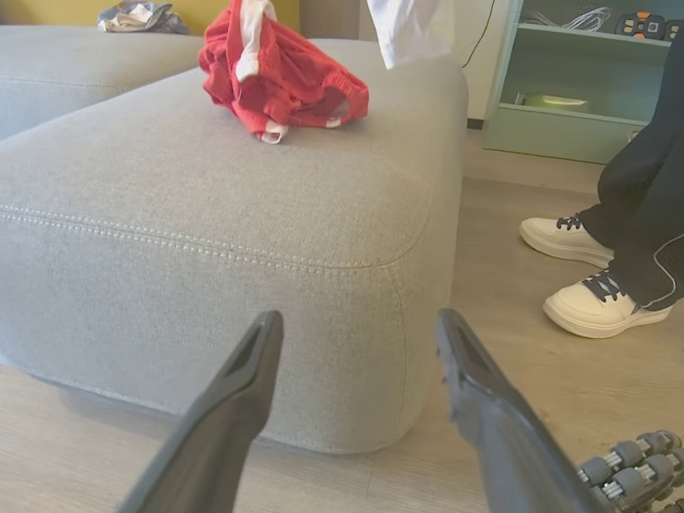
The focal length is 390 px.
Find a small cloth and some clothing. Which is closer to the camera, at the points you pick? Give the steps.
Small cloth: pixel (159, 21), depth ≈ 92.2 cm
Clothing: pixel (279, 82), depth ≈ 38.9 cm
Depths: 38.9 < 92.2
Answer: clothing
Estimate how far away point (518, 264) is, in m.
0.903
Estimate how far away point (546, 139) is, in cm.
140.0
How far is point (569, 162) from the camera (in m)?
1.419
